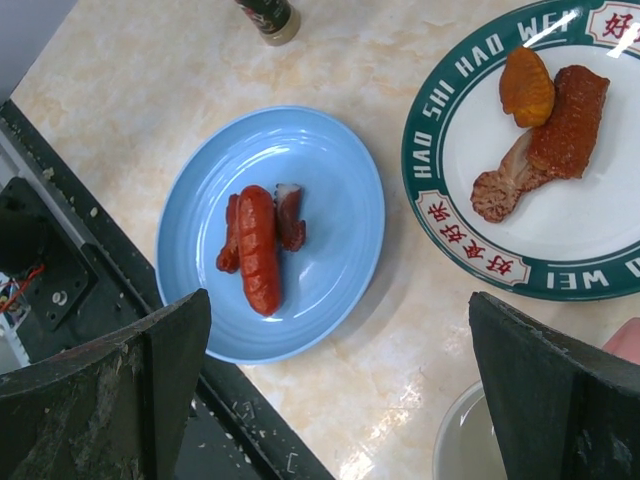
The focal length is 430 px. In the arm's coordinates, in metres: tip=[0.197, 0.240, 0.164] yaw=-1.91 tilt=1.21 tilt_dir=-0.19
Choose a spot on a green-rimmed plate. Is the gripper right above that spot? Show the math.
Green-rimmed plate: at (607, 232)
Spot straight below the gripper: (427, 340)
Offset right in the picture ≈ 0.113 m
Offset up in the picture ≈ 0.058 m
Picture right, in the arm's axes = (cos(yaw), sin(yaw)) = (cos(-1.91), sin(-1.91)) = (-0.333, -0.943)
Picture up, in the arm's axes = (-sin(yaw), cos(yaw)) = (0.943, -0.333)
Move = offset right × picture right + offset up × picture up = 0.113 × (-0.333, -0.943) + 0.058 × (0.943, -0.333) = (0.017, -0.126) m
Goal = tip + move = (0.197, 0.240) + (0.017, -0.126) = (0.214, 0.114) m
Distance to move = √(0.017² + (-0.126)²) = 0.127 m
Lined up (within 0.02 m)? 0.127 ≥ 0.02, so no
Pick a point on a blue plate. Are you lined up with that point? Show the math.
Blue plate: at (286, 145)
Spot straight below the gripper: (427, 340)
Offset right in the picture ≈ -0.104 m
Offset up in the picture ≈ 0.159 m
Picture right, in the arm's axes = (cos(yaw), sin(yaw)) = (cos(-1.91), sin(-1.91)) = (-0.333, -0.943)
Picture up, in the arm's axes = (-sin(yaw), cos(yaw)) = (0.943, -0.333)
Move = offset right × picture right + offset up × picture up = -0.104 × (-0.333, -0.943) + 0.159 × (0.943, -0.333) = (0.185, 0.045) m
Goal = tip + move = (0.197, 0.240) + (0.185, 0.045) = (0.382, 0.285) m
Distance to move = √(0.185² + 0.045²) = 0.190 m
Lined up (within 0.02 m)? 0.190 ≥ 0.02, so no
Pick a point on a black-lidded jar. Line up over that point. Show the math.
Black-lidded jar: at (271, 19)
Spot straight below the gripper: (427, 340)
Offset right in the picture ≈ -0.113 m
Offset up in the picture ≈ 0.272 m
Picture right, in the arm's axes = (cos(yaw), sin(yaw)) = (cos(-1.91), sin(-1.91)) = (-0.333, -0.943)
Picture up, in the arm's axes = (-sin(yaw), cos(yaw)) = (0.943, -0.333)
Move = offset right × picture right + offset up × picture up = -0.113 × (-0.333, -0.943) + 0.272 × (0.943, -0.333) = (0.294, 0.016) m
Goal = tip + move = (0.197, 0.240) + (0.294, 0.016) = (0.491, 0.256) m
Distance to move = √(0.294² + 0.016²) = 0.294 m
Lined up already (within 0.02 m)? 0.294 ≥ 0.02, so no
